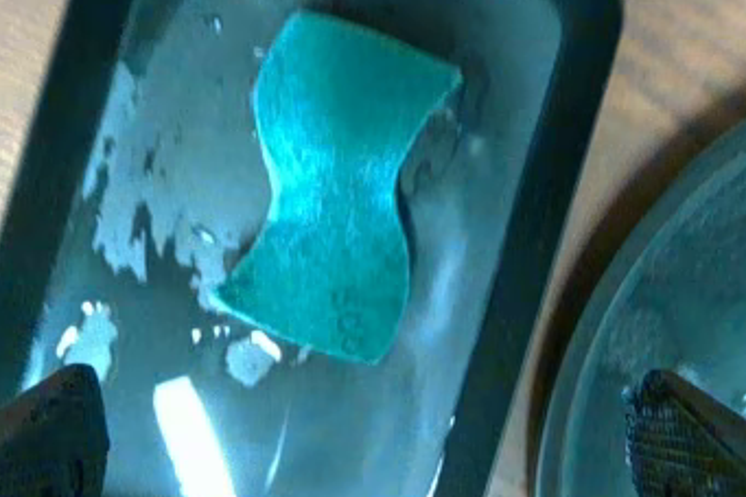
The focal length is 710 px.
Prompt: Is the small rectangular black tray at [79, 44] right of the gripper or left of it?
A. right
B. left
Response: B. left

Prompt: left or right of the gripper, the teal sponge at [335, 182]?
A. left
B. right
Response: A. left

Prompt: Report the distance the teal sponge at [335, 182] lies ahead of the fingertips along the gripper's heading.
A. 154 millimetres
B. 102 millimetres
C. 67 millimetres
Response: A. 154 millimetres

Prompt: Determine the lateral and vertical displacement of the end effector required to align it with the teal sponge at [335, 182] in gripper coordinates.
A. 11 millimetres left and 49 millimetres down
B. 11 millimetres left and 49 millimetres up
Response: A. 11 millimetres left and 49 millimetres down

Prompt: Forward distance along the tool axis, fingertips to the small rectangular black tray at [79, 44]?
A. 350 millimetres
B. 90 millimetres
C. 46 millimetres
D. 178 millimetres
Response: D. 178 millimetres

